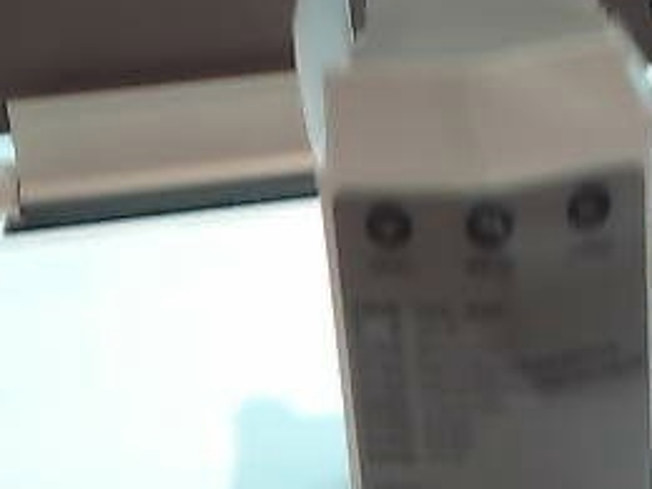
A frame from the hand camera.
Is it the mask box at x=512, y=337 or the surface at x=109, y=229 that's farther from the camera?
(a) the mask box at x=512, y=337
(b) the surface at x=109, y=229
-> b
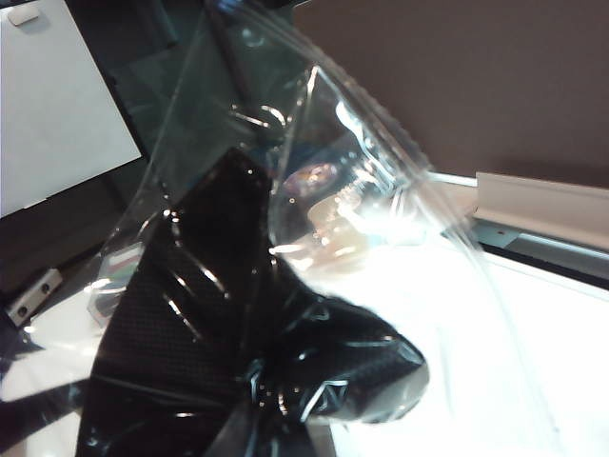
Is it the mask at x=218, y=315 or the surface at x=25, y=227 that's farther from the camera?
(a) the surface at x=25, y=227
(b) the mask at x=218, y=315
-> a
